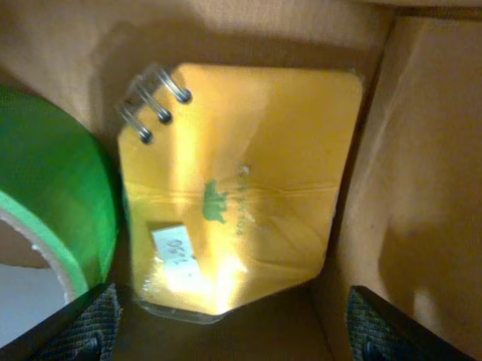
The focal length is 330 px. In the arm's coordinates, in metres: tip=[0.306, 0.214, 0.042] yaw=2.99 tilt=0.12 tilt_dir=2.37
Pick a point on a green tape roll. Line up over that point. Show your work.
Green tape roll: at (9, 154)
Where the gripper would land: (227, 252)
Gap right in the picture ≈ -0.054 m
Gap up in the picture ≈ 0.043 m
Picture right, in the arm's axes = (cos(yaw), sin(yaw)) = (cos(2.99), sin(2.99)) = (-0.989, 0.151)
Picture up, in the arm's axes = (-sin(yaw), cos(yaw)) = (-0.151, -0.989)
Move = gap right · picture right + gap up · picture up = -0.054 · (-0.989, 0.151) + 0.043 · (-0.151, -0.989) = (0.047, -0.051) m
Goal = tip + move = (0.306, 0.214) + (0.047, -0.051) = (0.353, 0.163) m
Length of the move = √(0.047² + (-0.051)²) = 0.069 m
Lined up to begin with (within 0.02 m)? 0.069 ≥ 0.02, so no
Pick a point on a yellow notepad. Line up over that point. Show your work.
Yellow notepad: at (232, 178)
Where the gripper would land: (227, 252)
Gap right in the picture ≈ 0.003 m
Gap up in the picture ≈ 0.026 m
Picture right, in the arm's axes = (cos(yaw), sin(yaw)) = (cos(2.99), sin(2.99)) = (-0.989, 0.151)
Picture up, in the arm's axes = (-sin(yaw), cos(yaw)) = (-0.151, -0.989)
Move = gap right · picture right + gap up · picture up = 0.003 · (-0.989, 0.151) + 0.026 · (-0.151, -0.989) = (-0.007, -0.025) m
Goal = tip + move = (0.306, 0.214) + (-0.007, -0.025) = (0.299, 0.189) m
Length of the move = √((-0.007)² + (-0.025)²) = 0.026 m
Lined up to begin with (within 0.02 m)? 0.026 ≥ 0.02, so no
